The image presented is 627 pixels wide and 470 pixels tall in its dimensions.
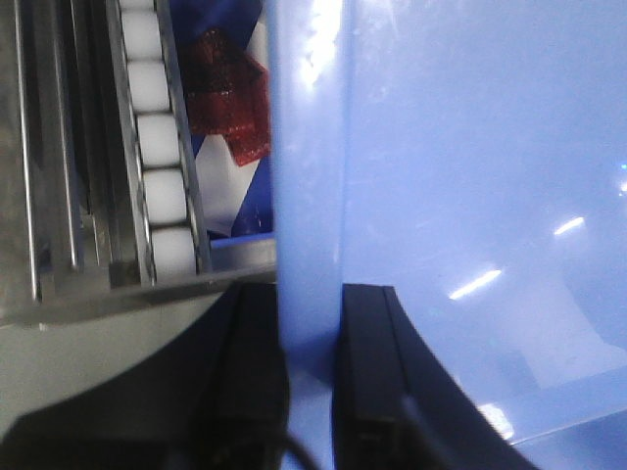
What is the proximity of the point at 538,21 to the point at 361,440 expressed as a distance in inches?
5.52

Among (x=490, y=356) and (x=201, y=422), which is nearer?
(x=201, y=422)

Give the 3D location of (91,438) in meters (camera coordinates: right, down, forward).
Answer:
(-0.024, 0.025, 0.055)

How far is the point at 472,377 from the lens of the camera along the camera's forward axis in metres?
0.20

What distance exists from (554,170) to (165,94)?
0.23 meters

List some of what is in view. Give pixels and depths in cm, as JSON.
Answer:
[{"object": "light periwinkle-blue tray", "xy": [470, 176], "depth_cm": 16.4}]

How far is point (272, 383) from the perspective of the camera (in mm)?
78

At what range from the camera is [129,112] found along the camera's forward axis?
30.0 centimetres

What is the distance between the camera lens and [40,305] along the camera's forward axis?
262 millimetres

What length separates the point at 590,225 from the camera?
7.68 inches

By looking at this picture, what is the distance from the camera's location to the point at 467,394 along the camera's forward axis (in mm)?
207

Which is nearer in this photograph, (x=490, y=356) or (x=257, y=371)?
(x=257, y=371)

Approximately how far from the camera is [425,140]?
0.480 ft

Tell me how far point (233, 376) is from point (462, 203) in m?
0.12

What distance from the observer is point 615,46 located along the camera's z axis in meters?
0.16

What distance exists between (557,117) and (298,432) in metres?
0.14

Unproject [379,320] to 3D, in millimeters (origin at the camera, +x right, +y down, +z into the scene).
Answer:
(15, 20, 92)
